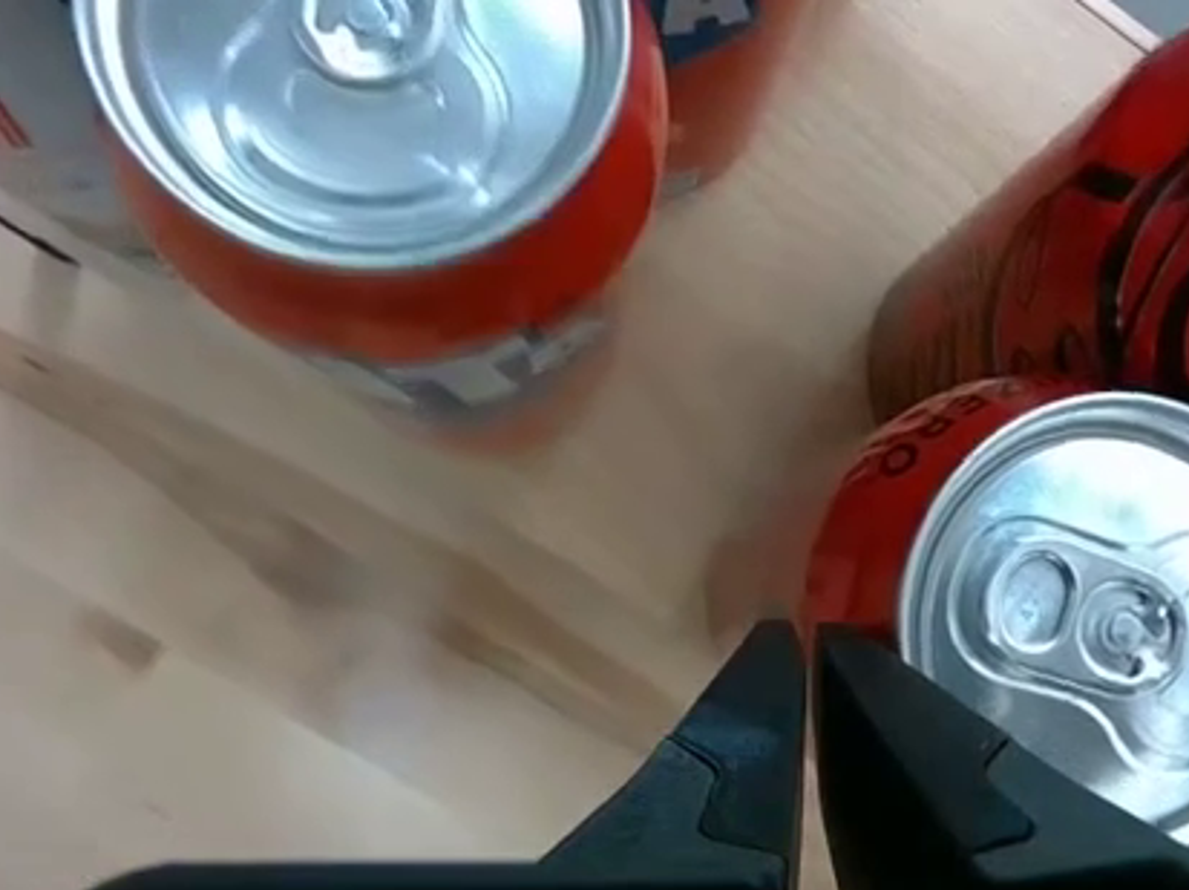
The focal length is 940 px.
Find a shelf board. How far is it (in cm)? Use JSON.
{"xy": [254, 577], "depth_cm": 24.3}
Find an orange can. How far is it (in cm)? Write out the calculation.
Pixel: (369, 145)
Edges: (136, 205), (652, 205)
Span in pixels = 652 - 136 = 516 px
Actual span ≈ 5.3 cm
Depth = focal length · actual span / span in pixels = 940 · 5.3 / 516 = 9.7 cm
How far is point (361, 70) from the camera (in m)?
0.093
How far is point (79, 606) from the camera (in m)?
0.236
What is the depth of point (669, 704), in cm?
26.0
